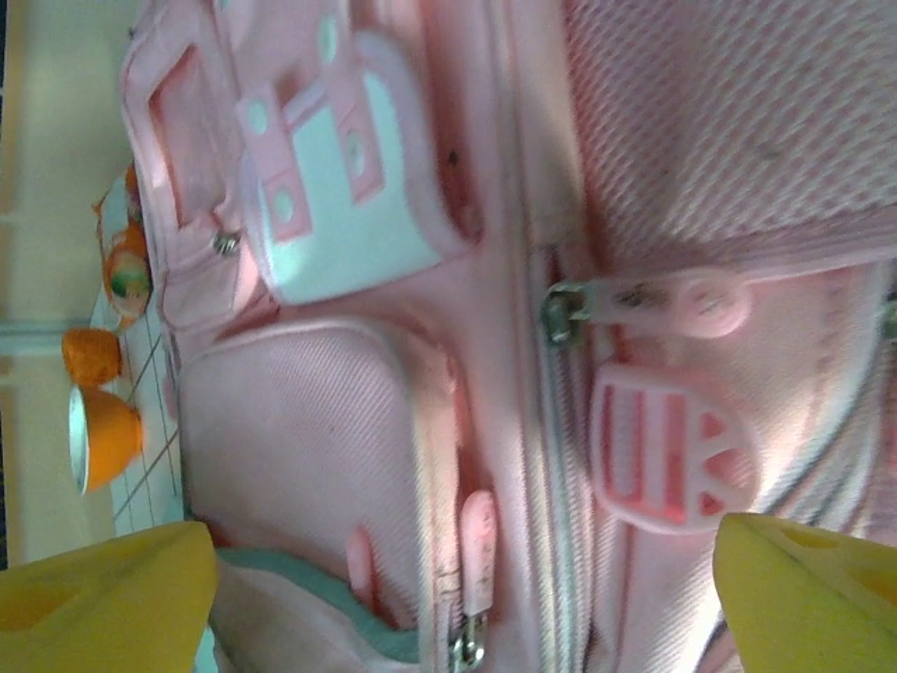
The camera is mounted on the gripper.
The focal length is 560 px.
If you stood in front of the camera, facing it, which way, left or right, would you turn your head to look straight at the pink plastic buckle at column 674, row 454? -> left
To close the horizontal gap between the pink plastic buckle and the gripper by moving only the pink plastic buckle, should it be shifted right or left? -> left
